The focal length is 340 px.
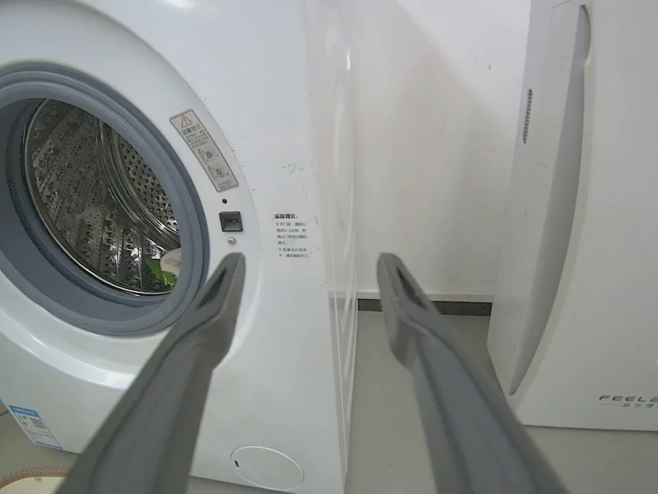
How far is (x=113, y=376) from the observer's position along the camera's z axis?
1.565 ft

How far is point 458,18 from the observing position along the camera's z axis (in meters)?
0.670

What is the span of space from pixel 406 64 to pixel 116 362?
77.0 cm

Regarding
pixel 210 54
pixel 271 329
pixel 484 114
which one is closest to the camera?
pixel 210 54

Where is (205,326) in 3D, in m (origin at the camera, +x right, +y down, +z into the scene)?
(-0.030, 0.019, 0.079)

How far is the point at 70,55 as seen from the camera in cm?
29.4

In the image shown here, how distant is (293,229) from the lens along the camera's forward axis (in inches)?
12.58

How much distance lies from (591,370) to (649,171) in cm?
31.8

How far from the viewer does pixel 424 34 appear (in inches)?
27.03

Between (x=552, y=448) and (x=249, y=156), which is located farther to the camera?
(x=552, y=448)

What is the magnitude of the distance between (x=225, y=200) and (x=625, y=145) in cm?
45.7

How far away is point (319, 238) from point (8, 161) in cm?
45.9

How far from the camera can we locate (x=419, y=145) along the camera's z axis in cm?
77.5

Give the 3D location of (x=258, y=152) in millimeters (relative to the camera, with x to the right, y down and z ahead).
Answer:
(-63, -83, 292)

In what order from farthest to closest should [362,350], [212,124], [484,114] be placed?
[362,350] > [484,114] > [212,124]

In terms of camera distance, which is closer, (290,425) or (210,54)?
(210,54)

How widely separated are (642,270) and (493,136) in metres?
0.405

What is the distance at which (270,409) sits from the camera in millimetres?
439

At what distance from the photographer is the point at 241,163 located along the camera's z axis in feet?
0.976

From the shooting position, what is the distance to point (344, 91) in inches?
21.96

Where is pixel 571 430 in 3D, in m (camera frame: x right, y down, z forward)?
(0.445, 0.337, 0.632)

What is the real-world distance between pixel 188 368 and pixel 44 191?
0.611 m
